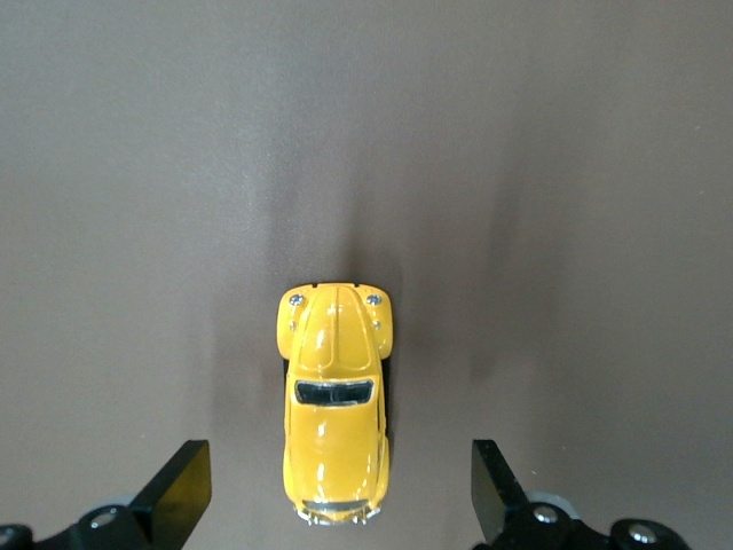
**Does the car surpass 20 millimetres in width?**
yes

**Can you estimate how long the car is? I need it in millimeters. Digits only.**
100

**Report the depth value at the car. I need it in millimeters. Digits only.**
171

